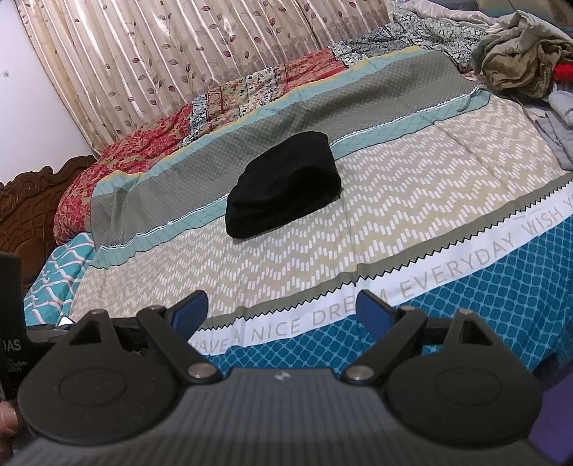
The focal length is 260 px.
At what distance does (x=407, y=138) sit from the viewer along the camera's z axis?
16.90 inches

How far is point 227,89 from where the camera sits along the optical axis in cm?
101.6

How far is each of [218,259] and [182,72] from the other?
3.874 feet

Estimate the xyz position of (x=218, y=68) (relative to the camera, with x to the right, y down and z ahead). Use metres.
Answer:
(-0.308, -0.826, 1.158)

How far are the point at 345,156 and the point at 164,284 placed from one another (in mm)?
414

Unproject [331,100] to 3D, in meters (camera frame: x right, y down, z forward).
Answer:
(0.133, -0.336, 0.626)

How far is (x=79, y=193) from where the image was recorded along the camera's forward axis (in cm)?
86.2

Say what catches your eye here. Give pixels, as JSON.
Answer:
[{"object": "carved wooden headboard", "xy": [29, 215]}]

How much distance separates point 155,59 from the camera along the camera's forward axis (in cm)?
109.0

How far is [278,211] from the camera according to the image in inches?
16.47

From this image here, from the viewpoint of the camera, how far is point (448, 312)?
19.4cm

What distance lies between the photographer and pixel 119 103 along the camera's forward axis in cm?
121.3

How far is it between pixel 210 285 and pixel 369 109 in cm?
54.0

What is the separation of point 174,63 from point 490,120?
137.4 cm

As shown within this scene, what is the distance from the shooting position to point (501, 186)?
0.787ft

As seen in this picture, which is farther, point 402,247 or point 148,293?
point 148,293

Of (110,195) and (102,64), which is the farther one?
(102,64)

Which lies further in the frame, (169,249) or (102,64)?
(102,64)
